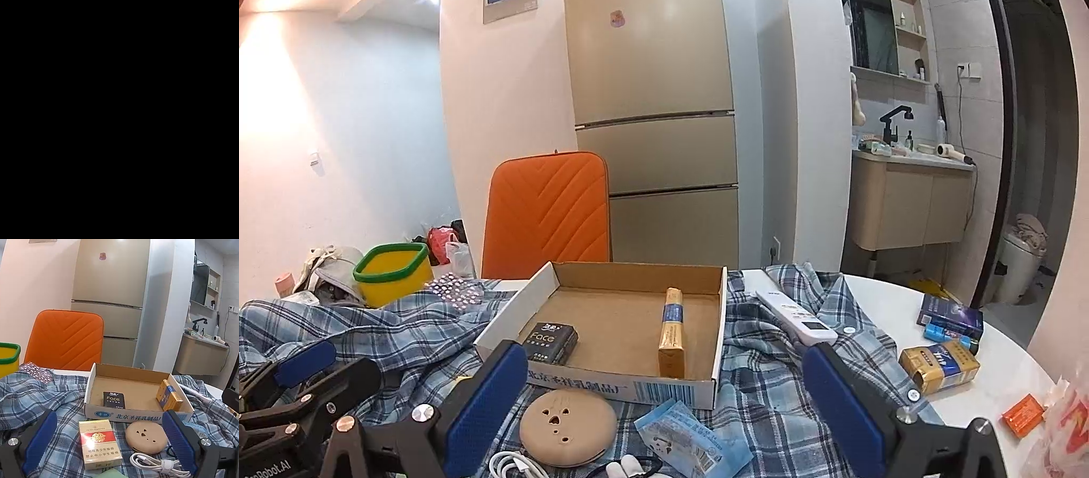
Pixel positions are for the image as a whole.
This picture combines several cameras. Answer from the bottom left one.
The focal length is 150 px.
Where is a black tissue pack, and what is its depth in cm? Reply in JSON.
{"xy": [114, 400], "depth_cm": 32.3}
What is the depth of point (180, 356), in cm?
146.2
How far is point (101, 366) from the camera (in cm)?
43.9
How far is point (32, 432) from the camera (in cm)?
7.5
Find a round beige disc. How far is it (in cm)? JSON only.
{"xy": [146, 436], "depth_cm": 25.0}
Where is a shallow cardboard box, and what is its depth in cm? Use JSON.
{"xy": [134, 417], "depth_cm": 28.8}
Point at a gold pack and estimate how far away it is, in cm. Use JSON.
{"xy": [169, 398], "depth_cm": 32.7}
